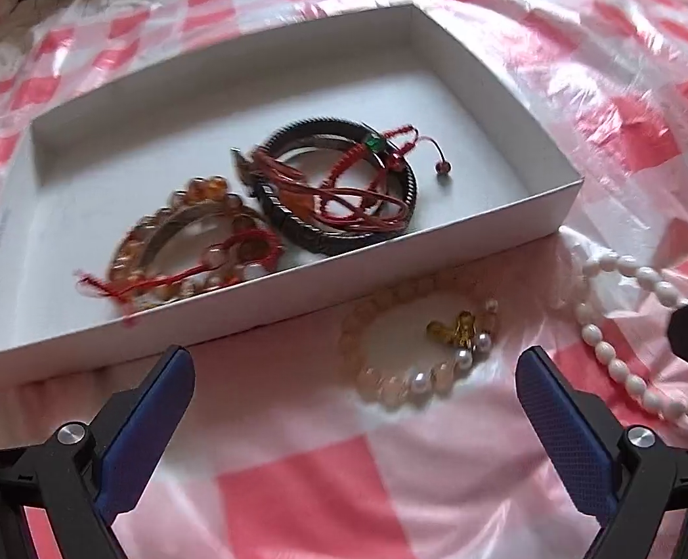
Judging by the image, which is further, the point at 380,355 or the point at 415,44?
the point at 415,44

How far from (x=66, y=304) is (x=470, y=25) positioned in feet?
1.073

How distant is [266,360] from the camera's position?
150 millimetres

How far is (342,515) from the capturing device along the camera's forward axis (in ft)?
0.380

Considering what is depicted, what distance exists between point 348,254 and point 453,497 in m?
0.088

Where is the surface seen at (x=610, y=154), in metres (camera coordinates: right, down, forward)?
(0.142, -0.062, 0.173)

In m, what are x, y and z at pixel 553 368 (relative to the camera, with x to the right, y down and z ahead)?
(0.054, 0.024, 0.094)

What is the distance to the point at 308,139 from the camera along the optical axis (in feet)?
0.659

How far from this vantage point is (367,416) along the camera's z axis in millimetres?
134

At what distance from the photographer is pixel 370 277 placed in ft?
0.482

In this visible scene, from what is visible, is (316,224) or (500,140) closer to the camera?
(316,224)

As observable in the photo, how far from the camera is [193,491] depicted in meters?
0.125

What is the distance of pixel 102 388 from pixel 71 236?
98mm

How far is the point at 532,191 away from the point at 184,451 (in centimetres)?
18.9

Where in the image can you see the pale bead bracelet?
(420, 360)

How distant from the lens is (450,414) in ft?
0.427

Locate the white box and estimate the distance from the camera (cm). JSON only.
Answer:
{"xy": [512, 219], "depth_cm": 14.4}

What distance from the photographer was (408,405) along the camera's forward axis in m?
0.134

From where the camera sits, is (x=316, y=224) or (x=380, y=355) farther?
(x=316, y=224)
